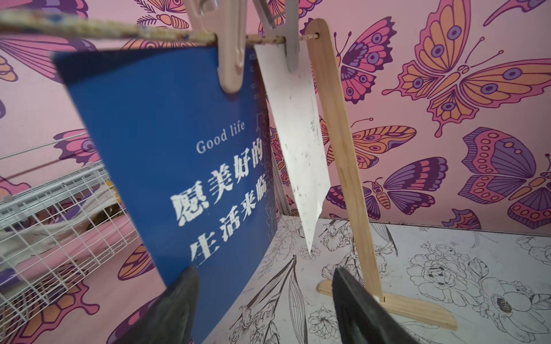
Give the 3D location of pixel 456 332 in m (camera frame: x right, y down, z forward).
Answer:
(0.306, 0.249, 0.312)

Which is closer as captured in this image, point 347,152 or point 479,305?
point 347,152

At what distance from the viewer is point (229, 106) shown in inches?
4.64

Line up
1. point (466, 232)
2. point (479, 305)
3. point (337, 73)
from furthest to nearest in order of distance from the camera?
point (466, 232), point (479, 305), point (337, 73)

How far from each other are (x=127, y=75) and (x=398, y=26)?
1.738 feet

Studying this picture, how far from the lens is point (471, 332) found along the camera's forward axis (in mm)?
307

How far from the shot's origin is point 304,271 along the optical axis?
50.1 cm

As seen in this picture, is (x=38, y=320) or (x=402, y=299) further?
(x=402, y=299)

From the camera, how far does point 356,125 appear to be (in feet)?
1.75

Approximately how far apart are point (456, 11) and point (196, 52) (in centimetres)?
51.7

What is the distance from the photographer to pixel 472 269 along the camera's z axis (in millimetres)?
381

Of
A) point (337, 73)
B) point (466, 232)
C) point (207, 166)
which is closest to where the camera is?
point (207, 166)

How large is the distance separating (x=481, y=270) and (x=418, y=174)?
216mm

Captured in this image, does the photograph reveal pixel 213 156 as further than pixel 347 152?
No

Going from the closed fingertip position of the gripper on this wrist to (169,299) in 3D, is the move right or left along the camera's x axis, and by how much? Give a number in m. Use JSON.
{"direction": "left", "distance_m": 0.036}

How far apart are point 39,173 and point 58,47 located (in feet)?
0.64

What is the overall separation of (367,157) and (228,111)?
21.22 inches

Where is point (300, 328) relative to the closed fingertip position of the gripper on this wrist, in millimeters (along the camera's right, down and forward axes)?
(68, 252, 294)

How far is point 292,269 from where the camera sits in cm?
52.0

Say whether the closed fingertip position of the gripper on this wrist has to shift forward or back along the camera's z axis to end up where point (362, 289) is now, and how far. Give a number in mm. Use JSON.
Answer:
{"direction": "back", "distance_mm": 19}

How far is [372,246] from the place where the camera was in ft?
1.07

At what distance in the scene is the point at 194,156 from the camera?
9.9 cm

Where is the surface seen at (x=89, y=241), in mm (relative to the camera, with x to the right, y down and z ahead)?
(-178, 69, 194)

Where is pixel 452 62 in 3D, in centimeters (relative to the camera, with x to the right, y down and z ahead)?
(37.4, -19.9, 38.8)

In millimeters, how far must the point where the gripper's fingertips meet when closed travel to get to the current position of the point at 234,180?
61

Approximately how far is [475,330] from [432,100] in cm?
40.3

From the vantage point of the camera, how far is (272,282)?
0.50 m
